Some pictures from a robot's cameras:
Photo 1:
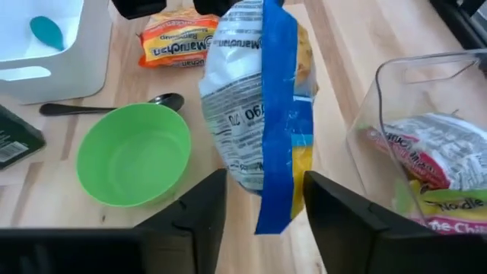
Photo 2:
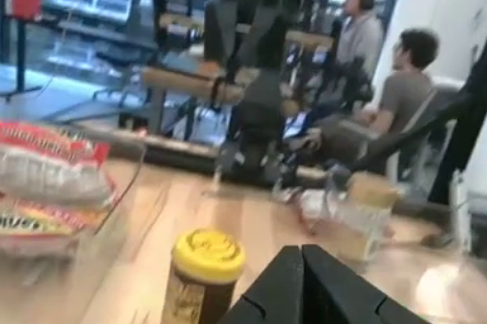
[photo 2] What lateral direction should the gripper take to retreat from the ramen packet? Right.
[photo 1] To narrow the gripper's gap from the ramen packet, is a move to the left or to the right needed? Right.
